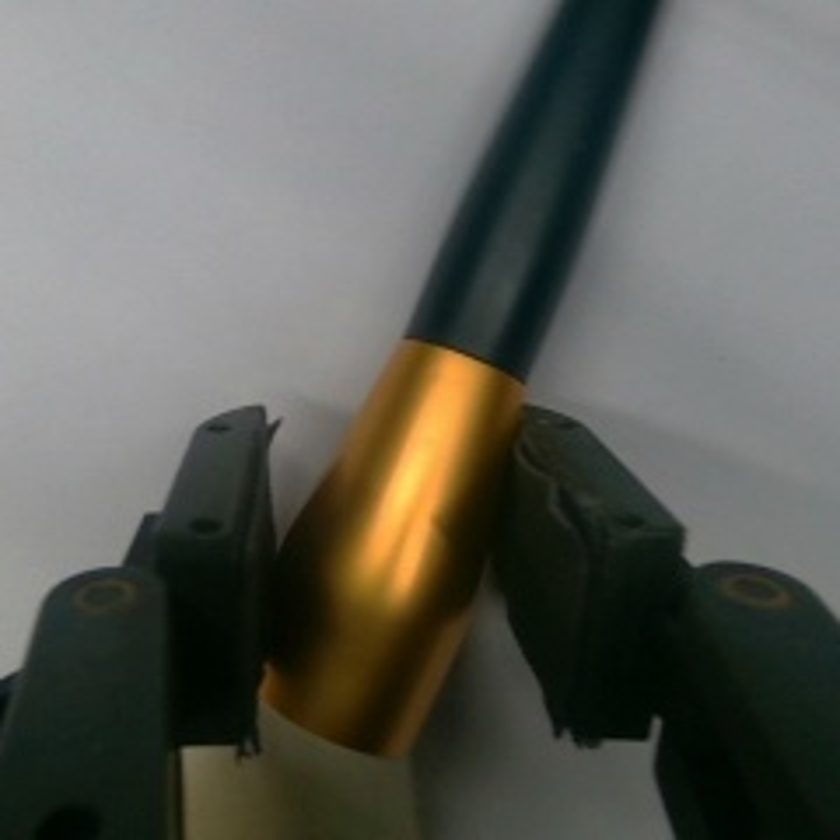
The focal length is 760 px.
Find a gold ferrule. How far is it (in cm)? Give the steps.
Location: (386, 540)
Edge pixels: (328, 737), (446, 352)
Size in the image = √((446 − 328)² + (737 − 352)²) = 403 px
Real size ≈ 4.2 cm
Distance = focal length × real size ÷ size in the image = 760 × 4.2 ÷ 403 = 7.9 cm
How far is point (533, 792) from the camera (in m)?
0.111
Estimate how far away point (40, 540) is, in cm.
11.6
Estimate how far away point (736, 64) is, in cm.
10.5
